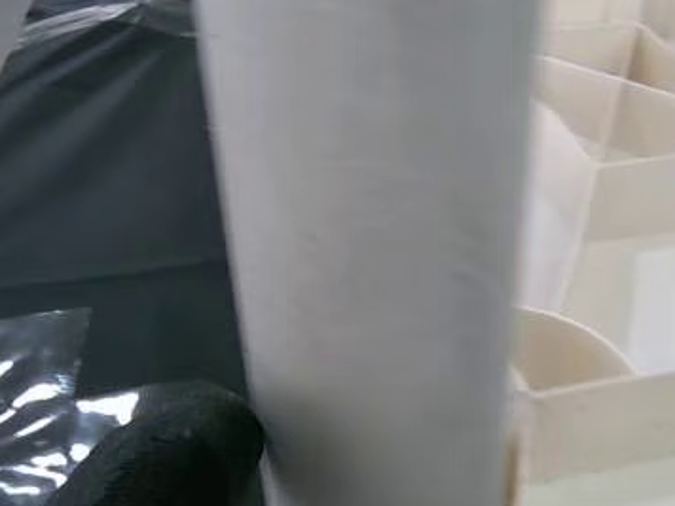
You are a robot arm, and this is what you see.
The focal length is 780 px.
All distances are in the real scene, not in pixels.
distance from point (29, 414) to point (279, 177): 23.7 cm.
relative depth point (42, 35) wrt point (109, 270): 24.9 cm.
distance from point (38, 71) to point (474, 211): 53.1 cm.
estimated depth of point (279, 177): 8.3 cm.
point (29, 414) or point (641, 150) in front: Point (29, 414).
